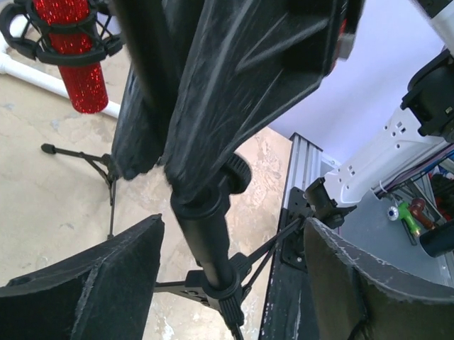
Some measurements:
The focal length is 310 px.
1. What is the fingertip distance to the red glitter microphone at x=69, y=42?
Around 9.0 inches.
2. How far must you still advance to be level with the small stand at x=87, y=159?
Around 9.9 inches.
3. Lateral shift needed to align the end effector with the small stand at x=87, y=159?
9.7 inches to the left.
